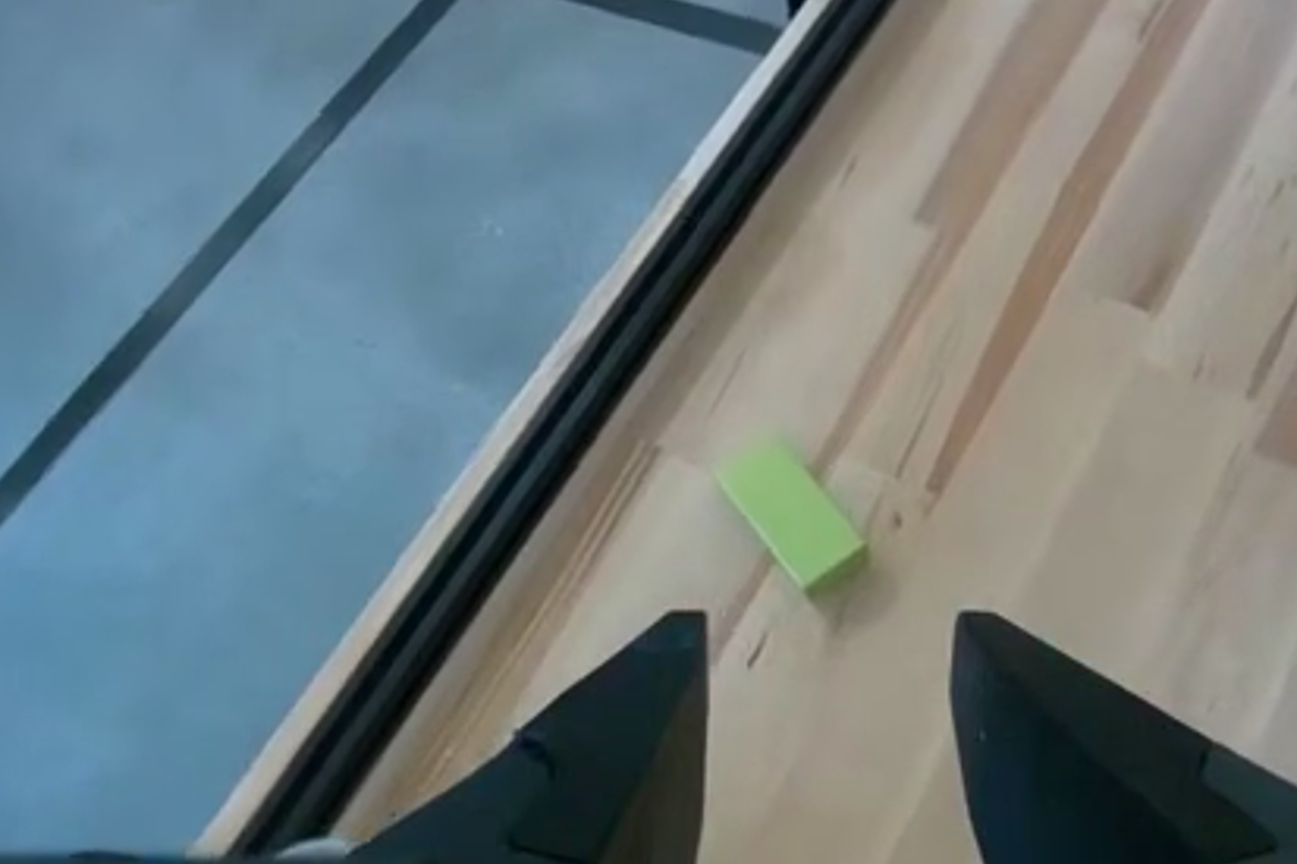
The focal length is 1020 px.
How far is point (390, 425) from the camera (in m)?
1.523
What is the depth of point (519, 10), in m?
1.923
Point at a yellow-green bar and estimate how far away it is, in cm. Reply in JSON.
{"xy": [789, 516], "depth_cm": 38.4}
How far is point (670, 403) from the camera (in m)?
0.431
